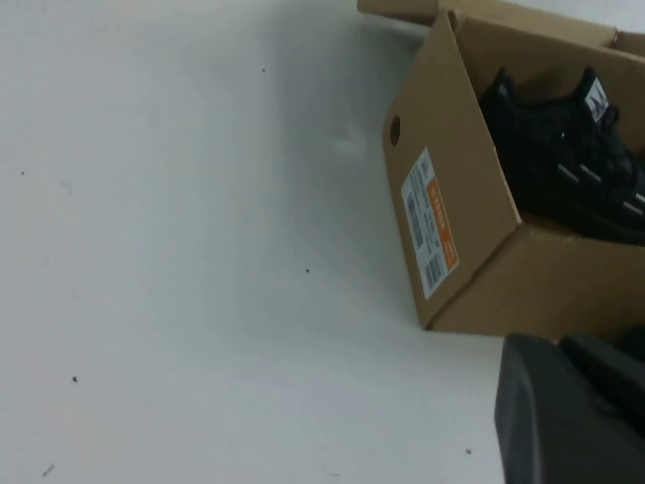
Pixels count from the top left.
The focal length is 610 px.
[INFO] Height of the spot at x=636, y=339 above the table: 1.5 inches
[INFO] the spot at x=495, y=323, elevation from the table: 0.8 inches
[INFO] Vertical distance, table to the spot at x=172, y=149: 0.0 inches
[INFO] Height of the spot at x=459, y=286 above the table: 2.3 inches
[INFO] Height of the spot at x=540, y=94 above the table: 2.9 inches
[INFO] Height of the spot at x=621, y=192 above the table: 2.3 inches
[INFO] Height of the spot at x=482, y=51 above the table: 3.9 inches
